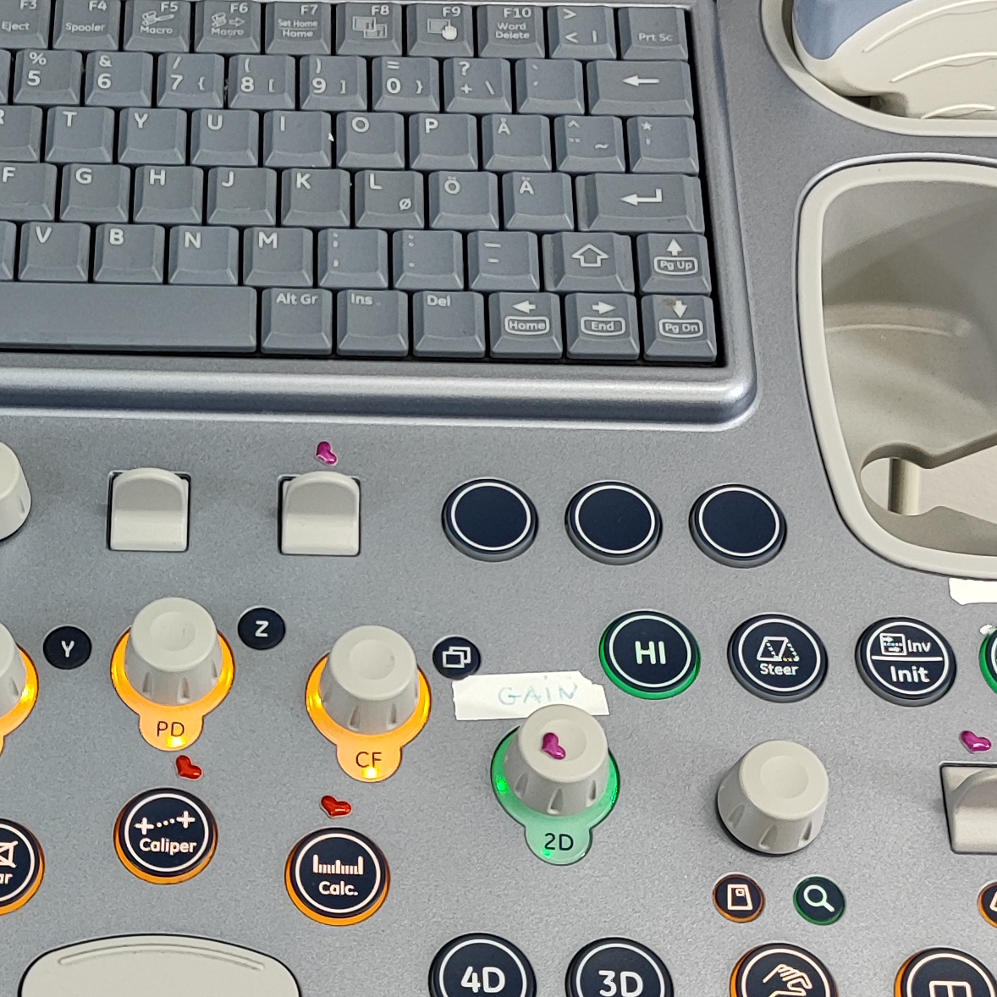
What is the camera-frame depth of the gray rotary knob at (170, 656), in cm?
49.7
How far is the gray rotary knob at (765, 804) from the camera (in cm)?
48.1
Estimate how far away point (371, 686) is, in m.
0.487
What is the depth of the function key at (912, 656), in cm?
50.1
